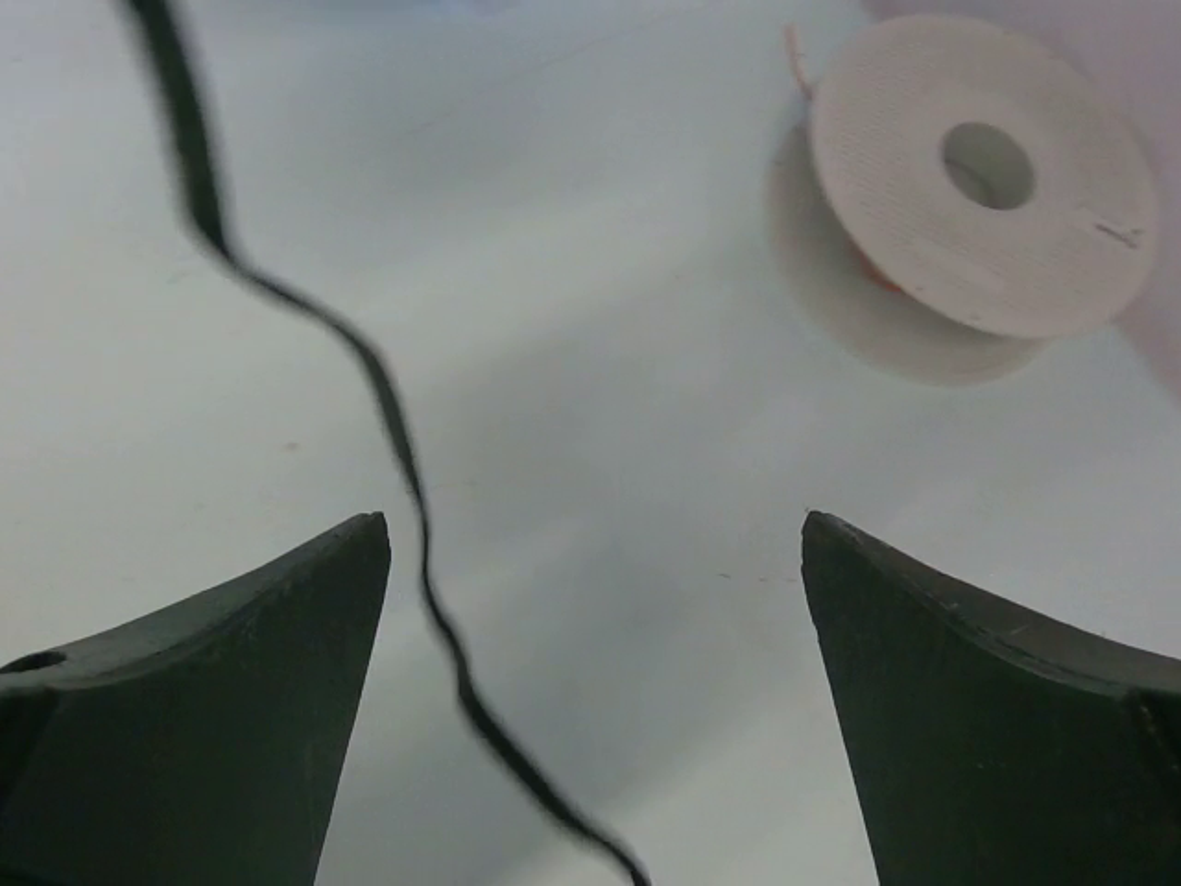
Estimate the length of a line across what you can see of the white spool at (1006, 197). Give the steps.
Physical size ≈ 19.6 cm
Edges: (852, 44), (1119, 310)
Size in the image = √((1119 − 852)² + (310 − 44)²) = 377 px
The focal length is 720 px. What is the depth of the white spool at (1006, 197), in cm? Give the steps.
Distance = focal length × physical size / size in the image = 720 × 19.6 / 377 = 37.4 cm
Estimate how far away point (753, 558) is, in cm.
35.7
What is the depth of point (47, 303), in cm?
33.4
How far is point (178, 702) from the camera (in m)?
0.08
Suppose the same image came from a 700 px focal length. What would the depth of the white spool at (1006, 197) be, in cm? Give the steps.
Distance = focal length × physical size / size in the image = 700 × 19.6 / 377 = 36.4 cm
